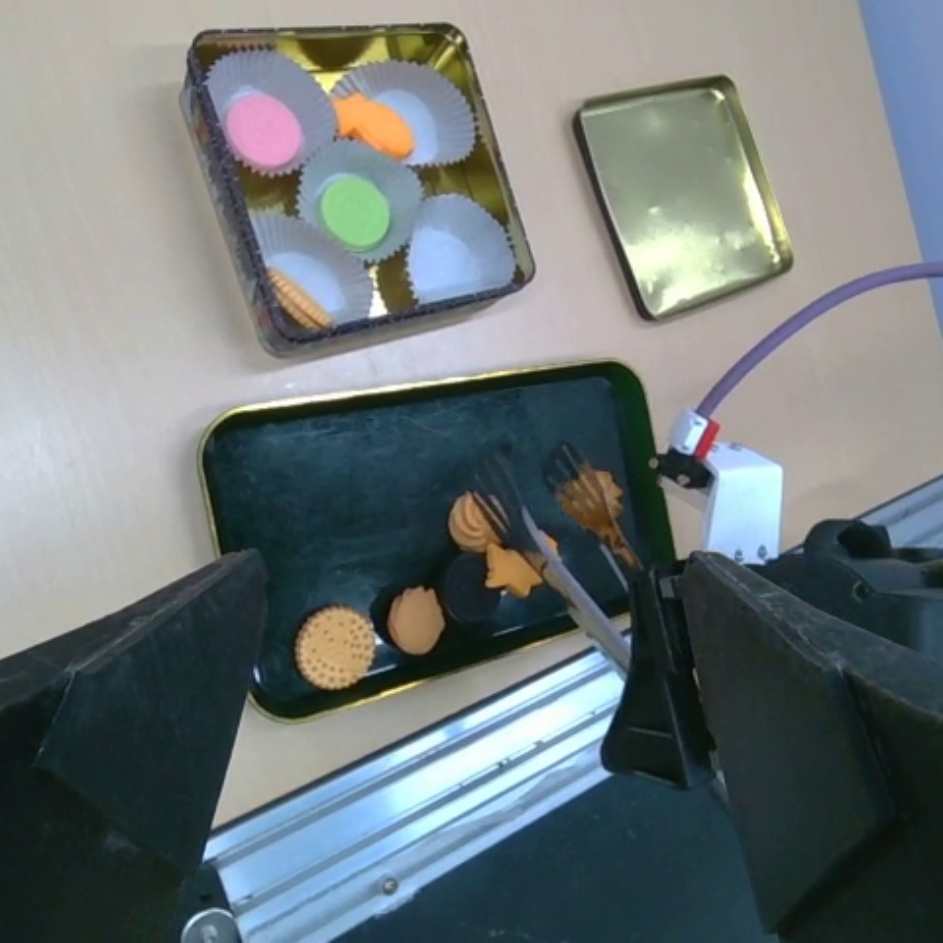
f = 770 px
Operator: Considering only the image's vertical axis, to reach the orange cookie at pixel (334, 649), which way does the pink cookie at pixel (260, 126) need to move?
[1] down
[2] up
Robot: 1
Operator: If the robot's other arm moved the orange cookie at pixel (334, 649) into line with this gripper, toward which side of the image would it move it?
[1] right
[2] left
Robot: 1
Operator: Would the pink cookie at pixel (260, 126) have to shift to the right or to the left to be centred horizontally in the shot?
[1] right
[2] left
Robot: 1
